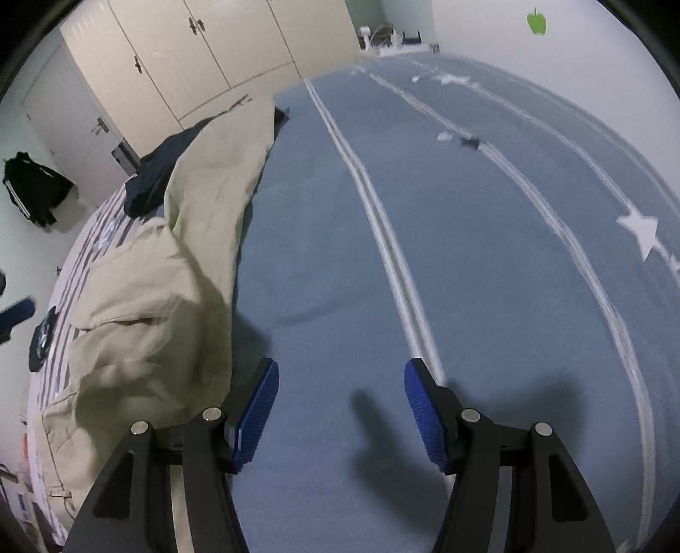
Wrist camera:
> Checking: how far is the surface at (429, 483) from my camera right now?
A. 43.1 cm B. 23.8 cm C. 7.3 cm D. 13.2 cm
D
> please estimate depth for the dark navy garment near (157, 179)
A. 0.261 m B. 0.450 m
B
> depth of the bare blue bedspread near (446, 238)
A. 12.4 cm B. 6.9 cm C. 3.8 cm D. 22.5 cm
D
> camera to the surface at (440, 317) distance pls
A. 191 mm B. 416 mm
A
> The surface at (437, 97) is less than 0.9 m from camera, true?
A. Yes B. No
A
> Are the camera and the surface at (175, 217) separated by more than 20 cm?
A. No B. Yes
B
